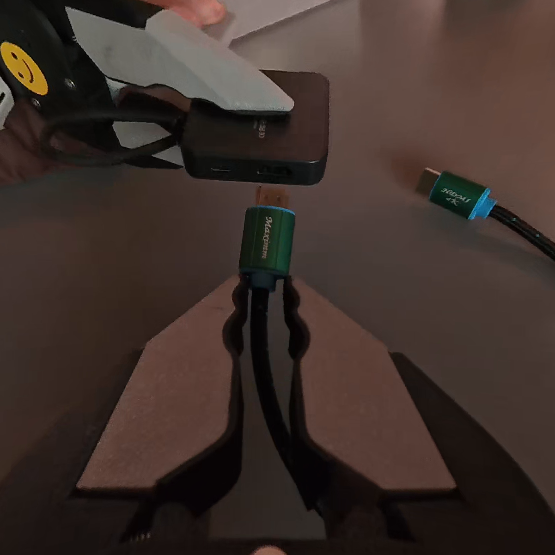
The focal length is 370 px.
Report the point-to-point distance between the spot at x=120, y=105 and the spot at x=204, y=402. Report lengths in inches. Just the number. 7.0
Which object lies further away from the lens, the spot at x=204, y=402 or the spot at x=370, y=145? spot at x=370, y=145
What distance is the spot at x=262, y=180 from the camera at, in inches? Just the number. 6.4
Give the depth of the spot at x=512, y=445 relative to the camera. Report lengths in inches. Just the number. 6.3
